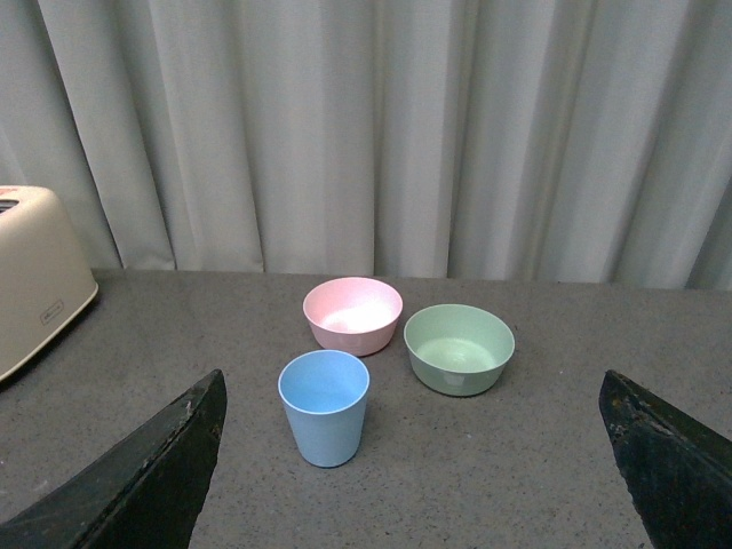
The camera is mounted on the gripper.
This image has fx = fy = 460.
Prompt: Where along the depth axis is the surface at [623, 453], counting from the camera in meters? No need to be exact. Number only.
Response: 0.09

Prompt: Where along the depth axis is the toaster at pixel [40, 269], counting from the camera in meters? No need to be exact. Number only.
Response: 0.53

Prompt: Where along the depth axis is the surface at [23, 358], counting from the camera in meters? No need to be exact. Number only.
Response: 0.51

